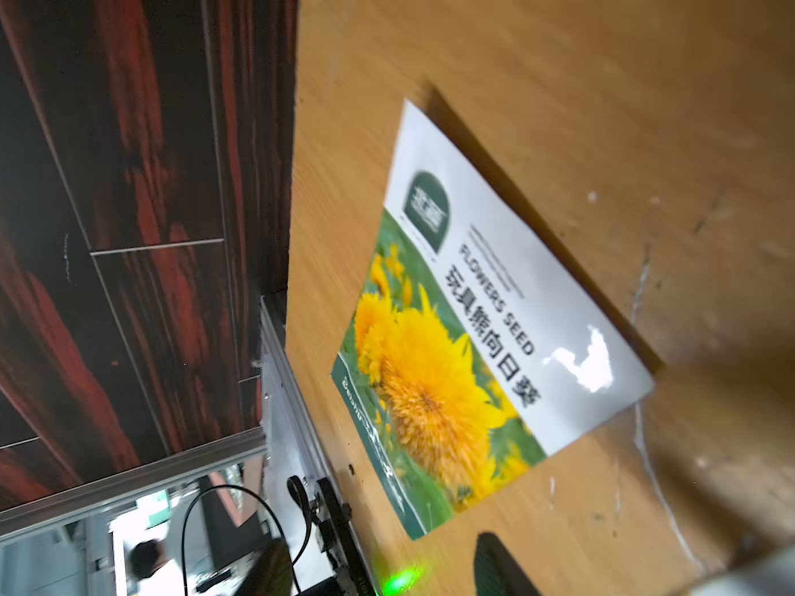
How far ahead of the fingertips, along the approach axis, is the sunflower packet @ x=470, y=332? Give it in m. ~0.060 m
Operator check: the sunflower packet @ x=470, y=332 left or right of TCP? Right
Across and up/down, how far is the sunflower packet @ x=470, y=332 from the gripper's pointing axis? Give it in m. Right 0.034 m, up 0.029 m
